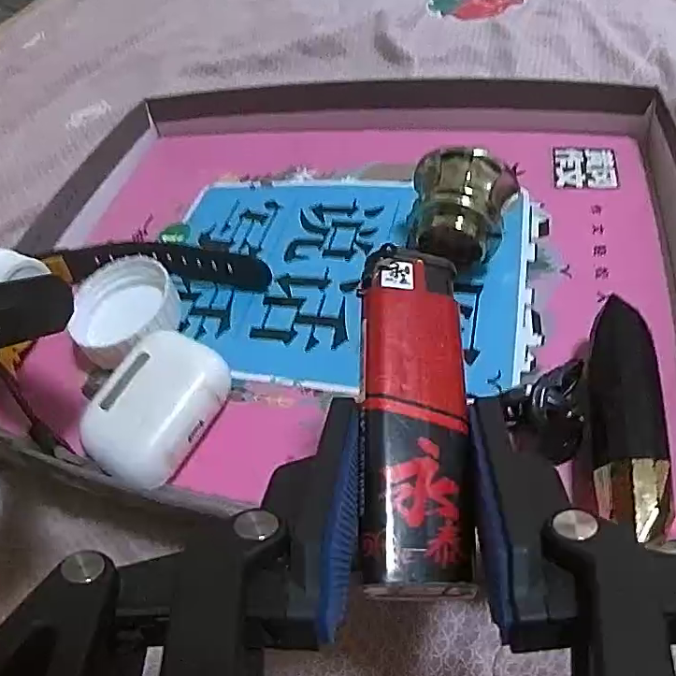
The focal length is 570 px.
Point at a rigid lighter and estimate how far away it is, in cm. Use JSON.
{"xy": [415, 428], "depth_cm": 10.9}
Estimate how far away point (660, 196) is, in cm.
24.2
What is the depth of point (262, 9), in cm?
43.9
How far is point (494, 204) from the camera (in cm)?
21.3
